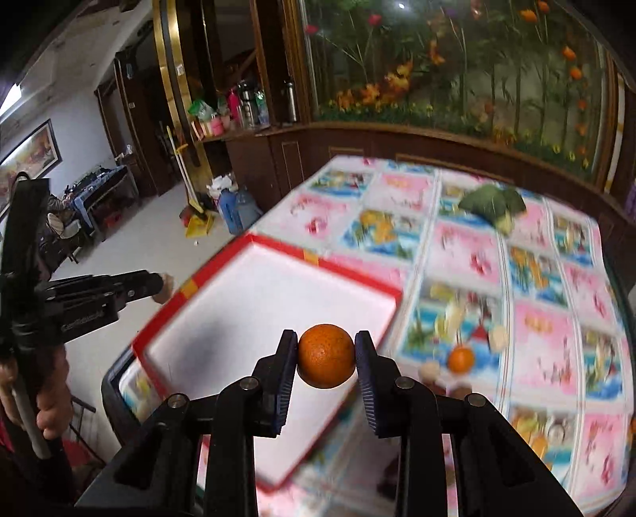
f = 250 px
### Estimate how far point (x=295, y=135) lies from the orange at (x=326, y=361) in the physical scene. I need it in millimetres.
approximately 1504 millimetres

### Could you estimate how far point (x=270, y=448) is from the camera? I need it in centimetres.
approximately 18.5 centimetres

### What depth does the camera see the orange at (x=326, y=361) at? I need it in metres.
approximately 0.102 metres

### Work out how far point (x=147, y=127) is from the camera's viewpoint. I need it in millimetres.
approximately 2315 millimetres

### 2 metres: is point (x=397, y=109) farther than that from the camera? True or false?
false

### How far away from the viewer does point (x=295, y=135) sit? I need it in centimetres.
approximately 131.6 centimetres

